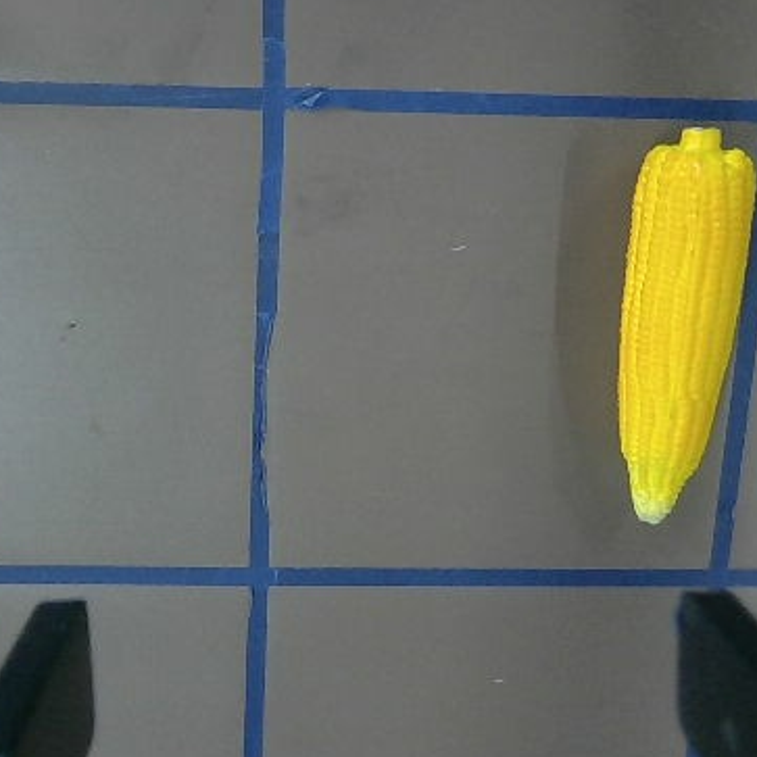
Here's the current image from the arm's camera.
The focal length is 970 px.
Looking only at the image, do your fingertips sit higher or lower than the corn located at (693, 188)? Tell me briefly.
The fingertips are lower in the image.
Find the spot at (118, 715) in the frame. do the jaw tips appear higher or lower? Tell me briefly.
The jaw tips are higher in the frame.
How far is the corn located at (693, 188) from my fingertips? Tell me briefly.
The corn is 31.2 cm away.
